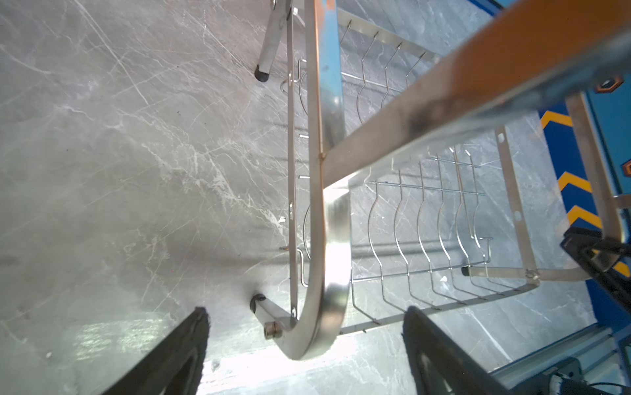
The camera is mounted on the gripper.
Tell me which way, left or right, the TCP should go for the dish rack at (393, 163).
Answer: right
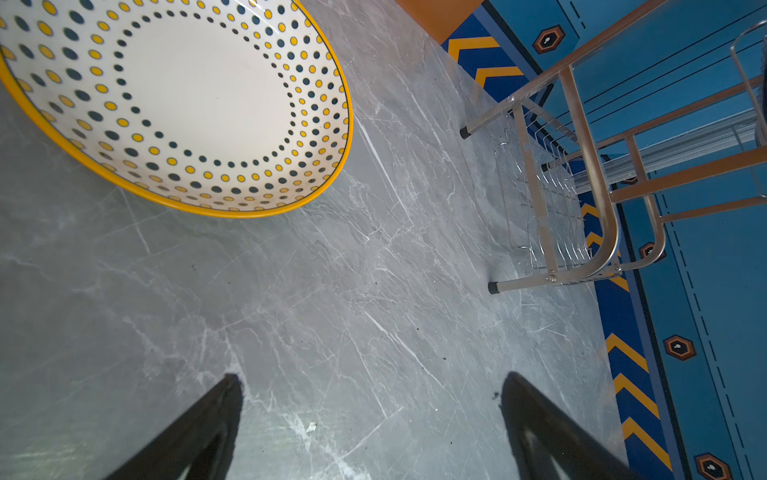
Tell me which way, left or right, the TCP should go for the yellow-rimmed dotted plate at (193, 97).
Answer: left
